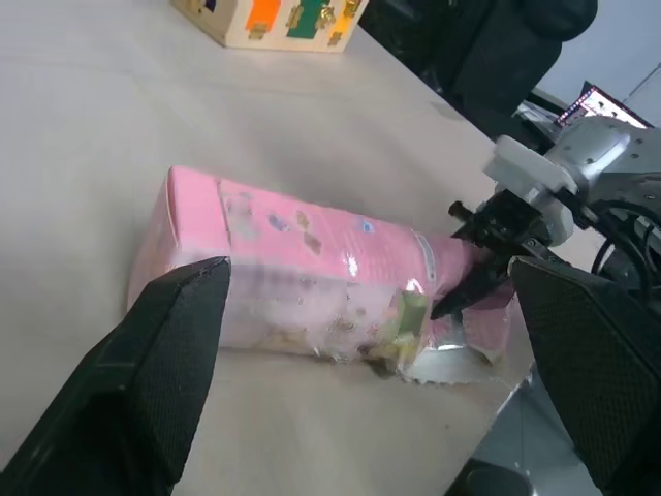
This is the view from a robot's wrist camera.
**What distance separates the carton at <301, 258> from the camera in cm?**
Depth: 17.0 cm.

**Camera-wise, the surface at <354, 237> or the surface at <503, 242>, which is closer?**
The surface at <354, 237> sits closer.

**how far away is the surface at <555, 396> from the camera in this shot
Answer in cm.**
Close to 8.1 cm.

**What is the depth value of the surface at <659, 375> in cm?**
Looks like 5.8 cm.

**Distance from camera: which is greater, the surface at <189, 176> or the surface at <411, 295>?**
Looks like the surface at <411, 295>.

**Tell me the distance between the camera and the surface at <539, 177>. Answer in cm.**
Roughly 22.8 cm from the viewpoint.

